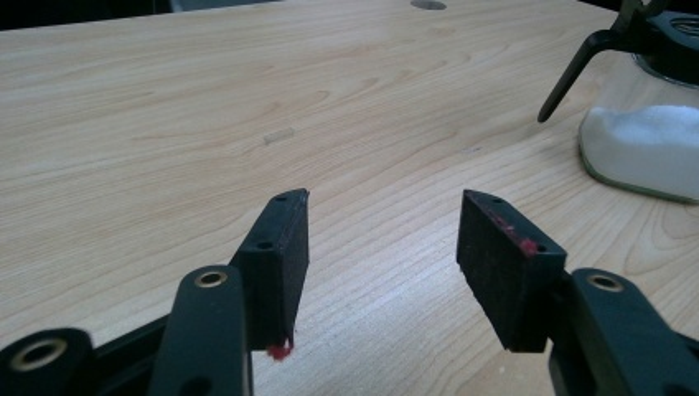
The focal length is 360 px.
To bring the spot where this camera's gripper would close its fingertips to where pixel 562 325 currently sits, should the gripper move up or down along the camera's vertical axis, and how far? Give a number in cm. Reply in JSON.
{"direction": "down", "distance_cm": 1.7}

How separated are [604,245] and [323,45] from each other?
0.956ft

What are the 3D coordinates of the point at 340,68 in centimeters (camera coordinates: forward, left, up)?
(31.7, 0.8, 11.5)

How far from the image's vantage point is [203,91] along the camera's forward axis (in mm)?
272

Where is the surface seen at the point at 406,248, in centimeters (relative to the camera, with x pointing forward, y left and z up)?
(17.3, -2.7, -2.4)

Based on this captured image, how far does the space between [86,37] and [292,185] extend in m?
0.287

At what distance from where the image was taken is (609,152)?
8.21 inches

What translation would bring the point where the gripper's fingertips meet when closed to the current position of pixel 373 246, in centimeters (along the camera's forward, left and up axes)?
(5.9, -0.2, -1.6)

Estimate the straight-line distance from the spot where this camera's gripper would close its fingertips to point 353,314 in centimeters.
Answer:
5.2

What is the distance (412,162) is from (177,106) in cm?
17.1

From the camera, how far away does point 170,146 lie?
0.220 meters

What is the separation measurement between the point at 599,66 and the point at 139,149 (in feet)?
1.378

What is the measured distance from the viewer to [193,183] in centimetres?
19.7

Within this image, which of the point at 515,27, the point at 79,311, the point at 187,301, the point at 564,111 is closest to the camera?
the point at 187,301

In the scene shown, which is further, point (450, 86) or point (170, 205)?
point (450, 86)

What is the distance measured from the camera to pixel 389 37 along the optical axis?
382mm

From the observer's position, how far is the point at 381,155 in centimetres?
22.6

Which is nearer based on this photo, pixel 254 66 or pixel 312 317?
pixel 312 317

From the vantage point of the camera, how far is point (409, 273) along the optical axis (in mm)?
163

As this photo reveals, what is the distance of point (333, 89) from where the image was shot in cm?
28.7

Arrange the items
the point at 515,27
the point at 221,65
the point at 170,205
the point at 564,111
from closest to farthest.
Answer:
the point at 170,205
the point at 564,111
the point at 221,65
the point at 515,27

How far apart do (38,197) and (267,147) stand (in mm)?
121

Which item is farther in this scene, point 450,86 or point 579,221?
point 450,86

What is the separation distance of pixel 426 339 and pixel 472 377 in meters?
0.021

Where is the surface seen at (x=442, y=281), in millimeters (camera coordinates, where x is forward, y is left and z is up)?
(161, -42, -37)

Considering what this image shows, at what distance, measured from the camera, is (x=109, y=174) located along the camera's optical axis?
198 millimetres

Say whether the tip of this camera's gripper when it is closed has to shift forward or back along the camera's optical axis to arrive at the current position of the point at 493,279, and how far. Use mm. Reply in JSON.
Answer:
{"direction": "back", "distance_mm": 30}
